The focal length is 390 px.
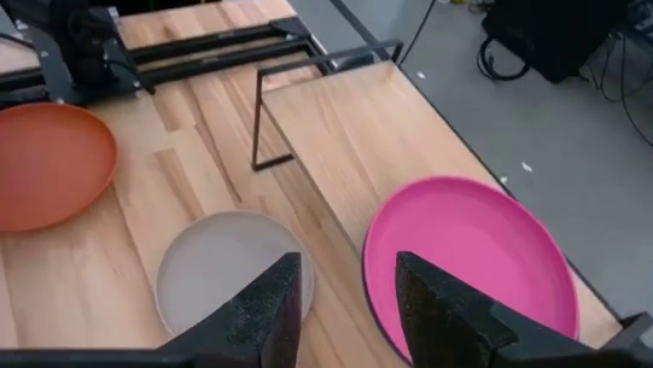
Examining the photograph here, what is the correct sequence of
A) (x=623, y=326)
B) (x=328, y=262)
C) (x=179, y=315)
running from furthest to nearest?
1. (x=328, y=262)
2. (x=179, y=315)
3. (x=623, y=326)

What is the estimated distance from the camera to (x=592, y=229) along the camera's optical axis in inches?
70.41

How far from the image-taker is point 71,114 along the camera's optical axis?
1.809ft

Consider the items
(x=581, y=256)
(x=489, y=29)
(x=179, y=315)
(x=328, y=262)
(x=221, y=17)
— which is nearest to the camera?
(x=179, y=315)

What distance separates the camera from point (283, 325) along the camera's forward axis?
0.074 metres

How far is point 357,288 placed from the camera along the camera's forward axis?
51.1cm

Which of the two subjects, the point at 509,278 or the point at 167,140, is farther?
the point at 167,140

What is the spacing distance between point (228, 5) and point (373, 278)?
0.675 metres

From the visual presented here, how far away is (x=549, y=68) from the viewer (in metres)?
2.361

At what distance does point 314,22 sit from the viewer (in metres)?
2.348

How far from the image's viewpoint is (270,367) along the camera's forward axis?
0.211ft

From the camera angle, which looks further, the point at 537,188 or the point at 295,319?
the point at 537,188

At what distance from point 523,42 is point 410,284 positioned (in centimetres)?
269.5

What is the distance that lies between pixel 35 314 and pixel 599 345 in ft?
1.910

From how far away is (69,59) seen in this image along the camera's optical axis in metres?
0.548

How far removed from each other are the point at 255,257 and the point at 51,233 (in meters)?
0.253

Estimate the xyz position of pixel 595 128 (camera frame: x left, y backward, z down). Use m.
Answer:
(-1.506, -2.231, -0.309)

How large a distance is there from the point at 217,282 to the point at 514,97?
2232 millimetres

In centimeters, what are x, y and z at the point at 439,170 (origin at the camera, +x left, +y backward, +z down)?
(-13.1, -46.0, -1.5)

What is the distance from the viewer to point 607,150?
7.021 ft

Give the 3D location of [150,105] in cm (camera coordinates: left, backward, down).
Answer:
(28.1, -61.8, -12.4)

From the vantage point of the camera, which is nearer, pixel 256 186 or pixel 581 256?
pixel 256 186

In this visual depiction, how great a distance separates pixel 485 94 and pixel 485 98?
34 millimetres
